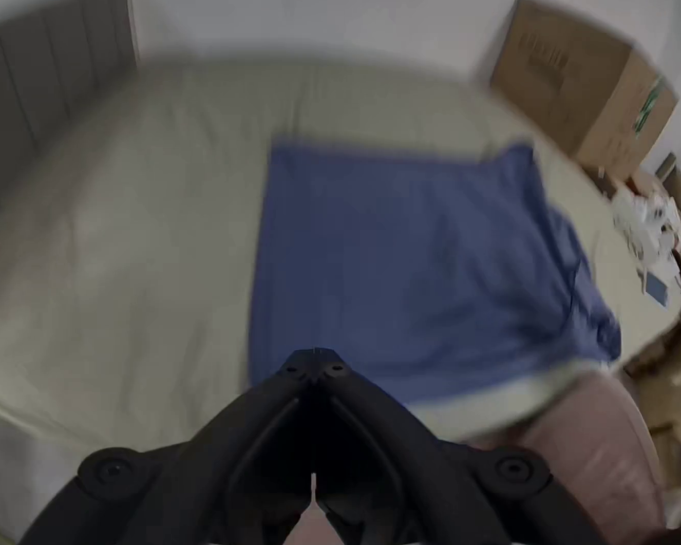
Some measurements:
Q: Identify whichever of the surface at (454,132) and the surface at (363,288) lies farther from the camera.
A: The surface at (454,132) is further.
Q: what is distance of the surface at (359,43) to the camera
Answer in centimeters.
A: That's 87.4 cm.
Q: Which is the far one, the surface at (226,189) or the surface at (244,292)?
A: It would be the surface at (226,189).
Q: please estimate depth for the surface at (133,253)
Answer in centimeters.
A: That's 29.4 cm.
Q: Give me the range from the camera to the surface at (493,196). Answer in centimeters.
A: About 46.8 cm from the camera.
